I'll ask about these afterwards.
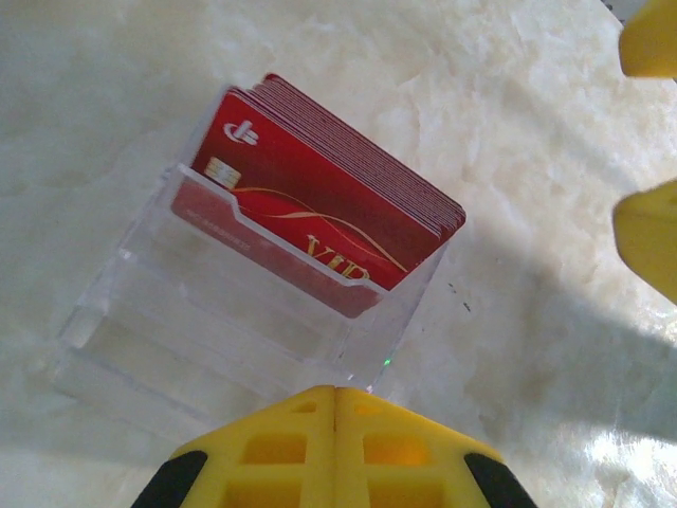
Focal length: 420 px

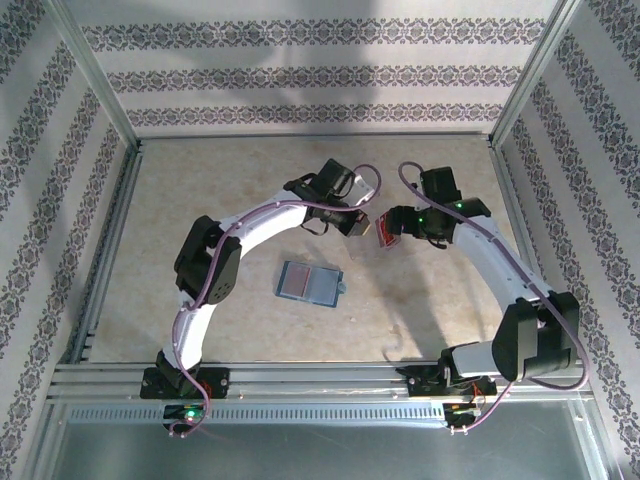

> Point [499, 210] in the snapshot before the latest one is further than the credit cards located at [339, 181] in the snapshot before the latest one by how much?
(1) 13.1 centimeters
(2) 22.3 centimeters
(1) 13.1 centimeters
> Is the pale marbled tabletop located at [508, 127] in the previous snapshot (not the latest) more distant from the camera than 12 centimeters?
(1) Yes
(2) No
(1) Yes
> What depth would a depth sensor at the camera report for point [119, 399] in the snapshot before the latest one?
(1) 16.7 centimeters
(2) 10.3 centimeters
(1) 16.7 centimeters
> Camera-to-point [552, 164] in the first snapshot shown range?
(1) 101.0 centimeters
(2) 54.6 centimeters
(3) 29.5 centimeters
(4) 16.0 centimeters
(3) 29.5 centimeters
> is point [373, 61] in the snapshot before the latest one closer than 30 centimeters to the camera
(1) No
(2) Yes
(2) Yes
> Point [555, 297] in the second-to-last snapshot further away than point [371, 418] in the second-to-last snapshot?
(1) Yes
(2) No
(1) Yes
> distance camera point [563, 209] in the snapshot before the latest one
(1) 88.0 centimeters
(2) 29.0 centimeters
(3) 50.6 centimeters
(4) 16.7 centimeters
(2) 29.0 centimeters
